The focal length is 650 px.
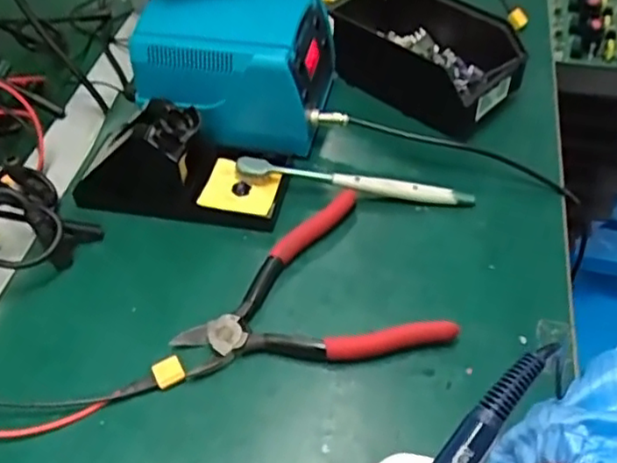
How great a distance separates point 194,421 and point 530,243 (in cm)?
27.8

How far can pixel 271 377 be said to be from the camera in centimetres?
41.4

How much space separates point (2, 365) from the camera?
0.424 m

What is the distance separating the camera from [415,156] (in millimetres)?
548

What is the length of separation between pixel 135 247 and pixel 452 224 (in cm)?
24.3

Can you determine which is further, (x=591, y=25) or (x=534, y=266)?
(x=591, y=25)

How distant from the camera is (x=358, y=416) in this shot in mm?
395

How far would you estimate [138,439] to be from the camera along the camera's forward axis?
15.18 inches

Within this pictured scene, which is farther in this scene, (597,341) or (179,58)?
(597,341)

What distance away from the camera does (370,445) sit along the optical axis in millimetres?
382

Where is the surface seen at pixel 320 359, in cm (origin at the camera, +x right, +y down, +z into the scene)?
(0.8, 8.2, 41.6)

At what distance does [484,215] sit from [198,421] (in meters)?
0.267

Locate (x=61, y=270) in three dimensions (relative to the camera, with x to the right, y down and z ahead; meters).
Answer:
(-0.183, 0.029, 0.487)

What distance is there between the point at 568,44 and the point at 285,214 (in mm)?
766

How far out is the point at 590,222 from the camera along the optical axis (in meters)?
1.172

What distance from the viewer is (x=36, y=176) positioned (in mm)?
527

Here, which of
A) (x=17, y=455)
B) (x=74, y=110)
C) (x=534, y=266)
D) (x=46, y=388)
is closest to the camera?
(x=17, y=455)

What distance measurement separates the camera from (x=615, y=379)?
298mm

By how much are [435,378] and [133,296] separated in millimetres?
216

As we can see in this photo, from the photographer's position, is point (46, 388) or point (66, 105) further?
point (66, 105)

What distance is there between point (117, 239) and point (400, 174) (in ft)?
0.784

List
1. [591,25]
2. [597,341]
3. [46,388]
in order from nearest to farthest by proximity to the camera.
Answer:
[46,388]
[591,25]
[597,341]

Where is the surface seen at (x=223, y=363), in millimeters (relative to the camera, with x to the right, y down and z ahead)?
(-55, 85, 419)
